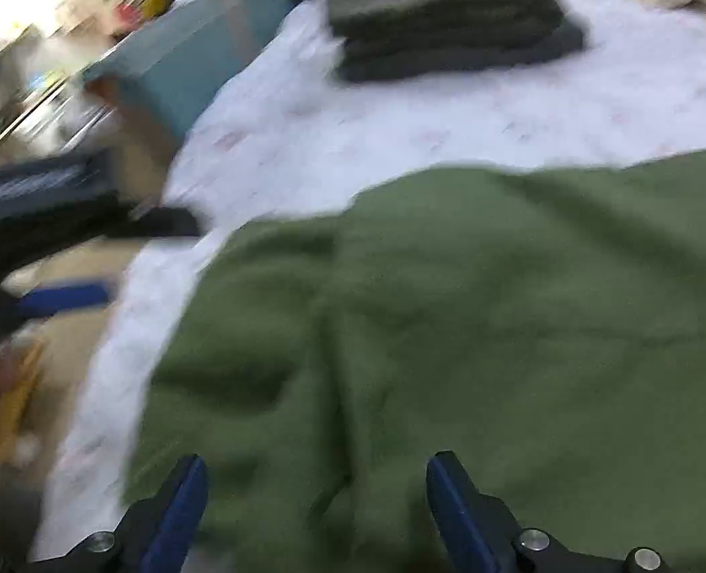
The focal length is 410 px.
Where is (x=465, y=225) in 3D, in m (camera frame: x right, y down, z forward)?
(0.057, -0.032, 0.203)

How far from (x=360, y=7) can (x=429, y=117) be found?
188mm

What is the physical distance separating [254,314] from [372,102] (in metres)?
0.331

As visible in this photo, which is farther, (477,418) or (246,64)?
(246,64)

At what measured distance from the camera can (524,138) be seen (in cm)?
32.7

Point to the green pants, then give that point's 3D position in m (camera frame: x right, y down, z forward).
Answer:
(567, 365), at (0.096, 0.032, 0.165)

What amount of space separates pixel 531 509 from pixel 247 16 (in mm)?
1041

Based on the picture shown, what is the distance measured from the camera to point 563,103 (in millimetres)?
337

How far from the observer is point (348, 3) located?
0.436m

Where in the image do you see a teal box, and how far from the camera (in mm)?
(193, 64), 595 mm

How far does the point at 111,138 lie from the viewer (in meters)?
0.742

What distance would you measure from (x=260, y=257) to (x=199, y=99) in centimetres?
47.1

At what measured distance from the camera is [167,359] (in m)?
0.246

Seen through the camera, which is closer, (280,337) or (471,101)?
(280,337)

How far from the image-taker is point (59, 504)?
24.0 centimetres

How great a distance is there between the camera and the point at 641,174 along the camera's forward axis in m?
0.214

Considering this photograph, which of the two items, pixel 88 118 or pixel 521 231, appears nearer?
pixel 521 231

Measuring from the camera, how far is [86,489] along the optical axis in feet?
0.795

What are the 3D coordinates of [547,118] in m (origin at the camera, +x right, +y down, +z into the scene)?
(0.181, -0.162, 0.332)
